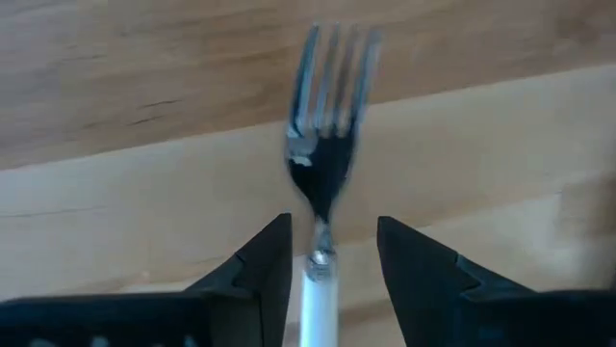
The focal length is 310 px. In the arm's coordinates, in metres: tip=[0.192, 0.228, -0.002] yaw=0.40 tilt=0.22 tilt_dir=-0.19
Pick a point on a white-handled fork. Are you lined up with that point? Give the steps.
White-handled fork: at (322, 193)
Going straight down, the gripper lands at: (340, 218)
Offset right in the picture ≈ -0.008 m
Offset up in the picture ≈ 0.013 m
Picture right, in the arm's axes = (cos(yaw), sin(yaw)) = (cos(0.40), sin(0.40)) = (0.921, 0.389)
Picture up, in the arm's axes = (-sin(yaw), cos(yaw)) = (-0.389, 0.921)
Move = offset right × picture right + offset up × picture up = -0.008 × (0.921, 0.389) + 0.013 × (-0.389, 0.921) = (-0.012, 0.009) m
Target = tip + move = (0.192, 0.228) + (-0.012, 0.009) = (0.180, 0.237) m
Length of the move = √((-0.012)² + 0.009²) = 0.015 m
Lined up (within 0.02 m)? 0.015 < 0.02, so yes
